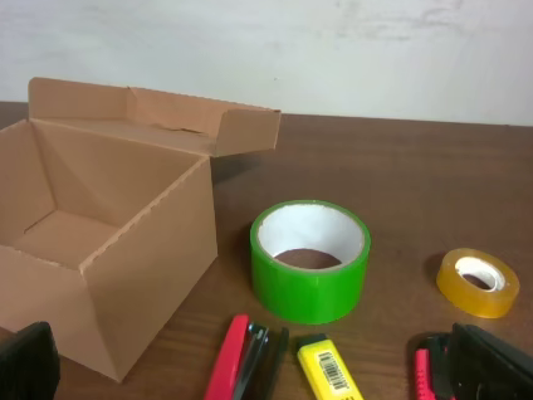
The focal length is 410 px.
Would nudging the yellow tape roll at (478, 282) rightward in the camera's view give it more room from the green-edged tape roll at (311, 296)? yes
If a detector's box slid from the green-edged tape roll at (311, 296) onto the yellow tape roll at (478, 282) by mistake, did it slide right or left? right
